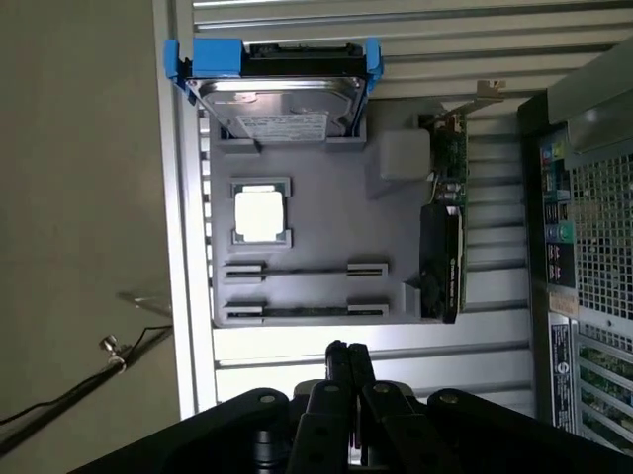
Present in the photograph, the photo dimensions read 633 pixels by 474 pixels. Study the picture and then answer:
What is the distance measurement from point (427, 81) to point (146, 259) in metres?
1.072

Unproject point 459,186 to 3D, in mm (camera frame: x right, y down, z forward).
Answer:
(106, -41, 288)

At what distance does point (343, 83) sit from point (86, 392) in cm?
45.0

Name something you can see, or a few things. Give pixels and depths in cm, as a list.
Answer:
- gray holder (331, 211): 35.7 cm

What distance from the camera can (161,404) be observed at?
122.4cm

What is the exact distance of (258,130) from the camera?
29.9cm

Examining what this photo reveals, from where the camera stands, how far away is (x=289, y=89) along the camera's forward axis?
0.217 meters

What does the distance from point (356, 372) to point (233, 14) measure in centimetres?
36.3

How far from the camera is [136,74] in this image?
3.970ft

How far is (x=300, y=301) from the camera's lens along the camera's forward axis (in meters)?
0.358

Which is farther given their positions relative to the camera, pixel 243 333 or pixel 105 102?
pixel 105 102

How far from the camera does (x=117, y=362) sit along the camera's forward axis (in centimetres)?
53.2

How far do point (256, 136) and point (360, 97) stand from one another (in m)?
0.110

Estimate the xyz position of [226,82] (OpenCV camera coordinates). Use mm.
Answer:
(-49, -87, 212)

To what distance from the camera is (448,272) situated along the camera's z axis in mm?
287

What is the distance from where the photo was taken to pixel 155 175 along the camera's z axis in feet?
3.967
